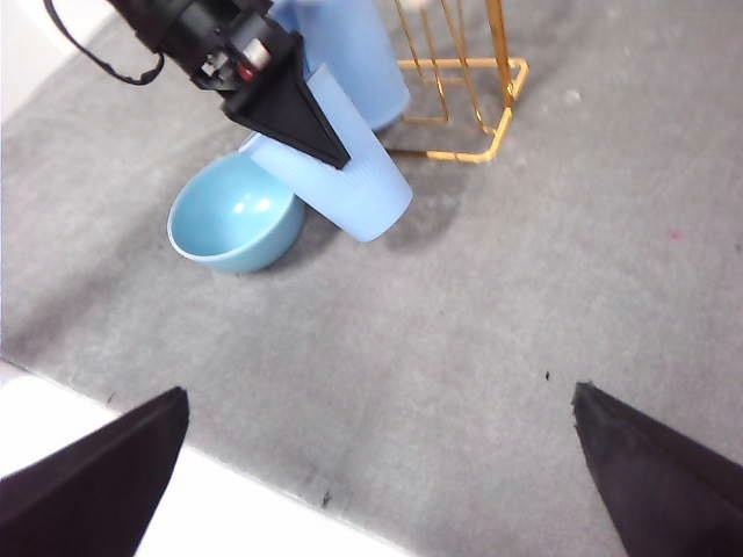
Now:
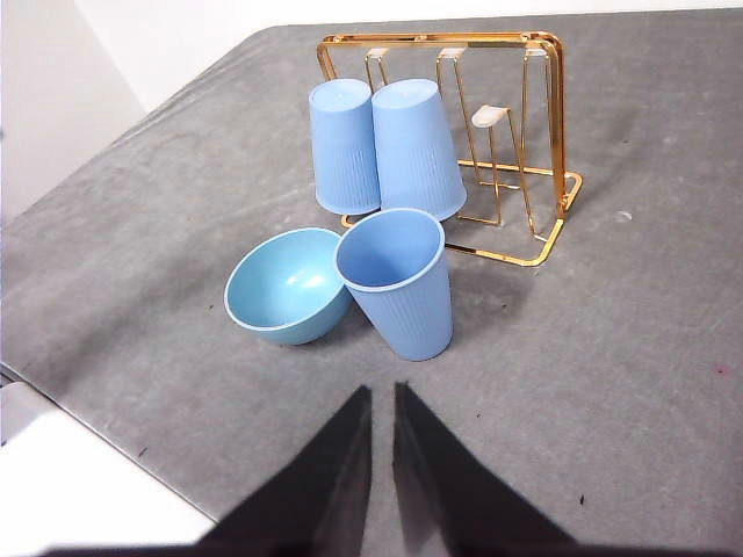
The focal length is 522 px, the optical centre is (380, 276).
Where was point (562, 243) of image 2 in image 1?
[512, 132]
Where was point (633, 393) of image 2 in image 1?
[590, 269]
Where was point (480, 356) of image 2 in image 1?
[438, 256]
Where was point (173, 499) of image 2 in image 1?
hidden
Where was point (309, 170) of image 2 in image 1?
hidden
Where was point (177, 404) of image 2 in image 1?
[139, 347]
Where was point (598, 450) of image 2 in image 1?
[560, 327]
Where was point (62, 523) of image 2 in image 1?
hidden
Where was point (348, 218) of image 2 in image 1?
hidden
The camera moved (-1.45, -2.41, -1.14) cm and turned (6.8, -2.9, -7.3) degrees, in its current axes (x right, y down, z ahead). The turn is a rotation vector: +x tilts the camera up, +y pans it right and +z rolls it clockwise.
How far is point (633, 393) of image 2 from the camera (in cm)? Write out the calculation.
In image 1: (590, 269)
Lens distortion: small
Corrected for the turn = (590, 269) rotated by (-6.8, 2.9, 7.3) degrees = (618, 361)
Shift in y = 361 - 393 = -32 px
Pixels from centre = 361 - 276 = 85 px
Depth = (focal length · move down - pixels from centre · move ahead) / shift = (522 · (-2.41) - 85 · (-1.14)) / (-32) = (-1258.02 - (-96.9)) / (-32) = -1161.12 / (-32) = 36.3 cm
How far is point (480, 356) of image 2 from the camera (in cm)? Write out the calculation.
In image 1: (438, 256)
Lens distortion: small
Corrected for the turn = (438, 256) rotated by (-6.8, 2.9, 7.3) degrees = (463, 327)
Shift in y = 327 - 356 = -29 px
Pixels from centre = 327 - 276 = 51 px
Depth = (focal length · move down - pixels from centre · move ahead) / shift = (522 · (-2.41) - 51 · (-1.14)) / (-29) = (-1258.02 - (-58.14)) / (-29) = -1199.88 / (-29) = 41.4 cm
